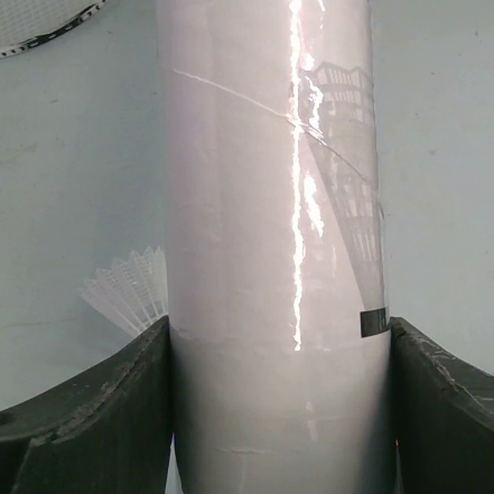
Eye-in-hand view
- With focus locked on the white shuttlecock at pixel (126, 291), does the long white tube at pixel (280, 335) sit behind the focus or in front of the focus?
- in front of the focus
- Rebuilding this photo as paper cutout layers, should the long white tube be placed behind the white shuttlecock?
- no
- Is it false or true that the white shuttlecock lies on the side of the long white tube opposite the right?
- true
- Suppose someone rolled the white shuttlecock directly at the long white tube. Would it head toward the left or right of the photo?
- right
